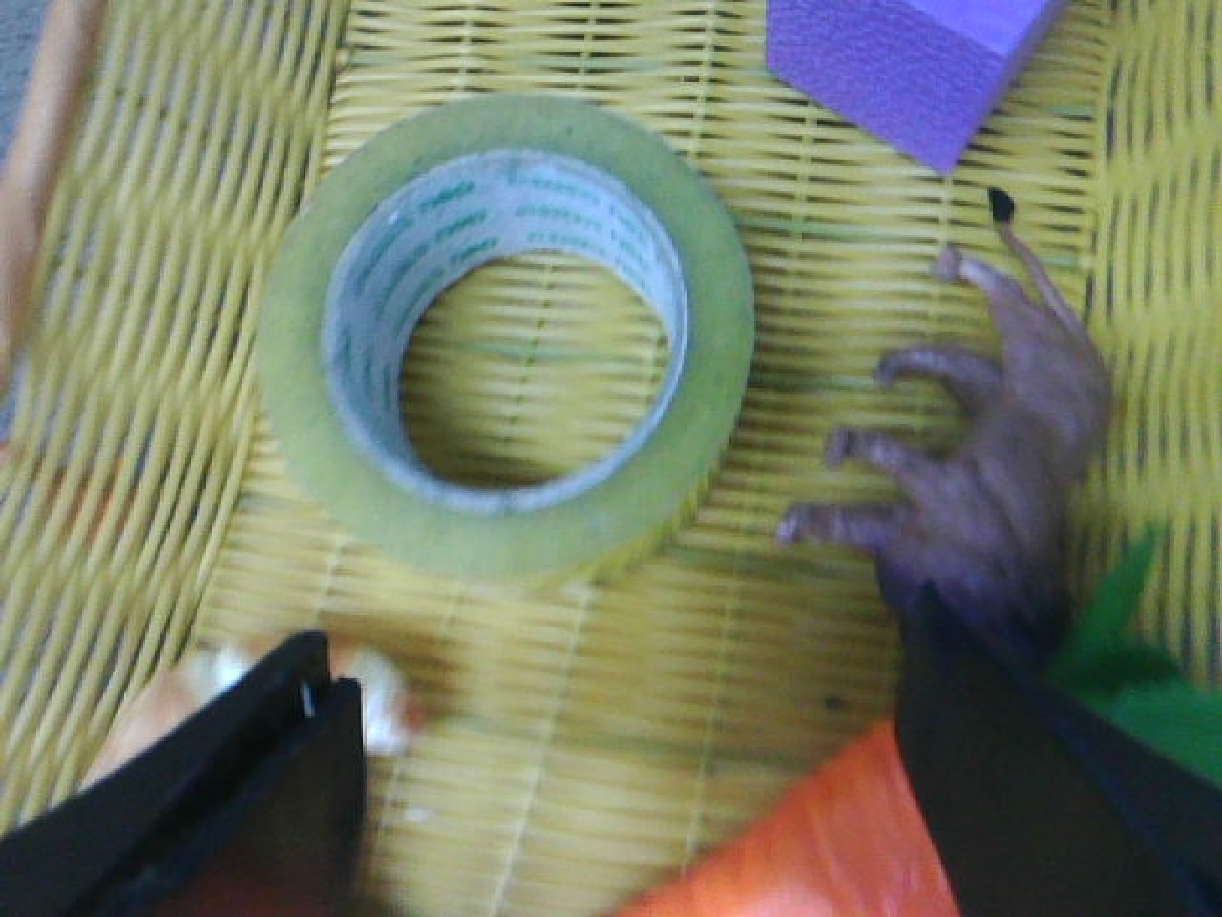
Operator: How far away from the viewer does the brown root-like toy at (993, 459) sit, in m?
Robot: Estimated at 0.21 m.
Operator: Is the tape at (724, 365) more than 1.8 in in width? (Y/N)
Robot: Y.
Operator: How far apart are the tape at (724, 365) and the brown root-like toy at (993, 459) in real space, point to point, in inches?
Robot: It's about 3 in.
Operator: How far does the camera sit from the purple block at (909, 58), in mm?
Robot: I'd say 223 mm.
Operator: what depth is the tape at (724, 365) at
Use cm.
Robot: About 20 cm.
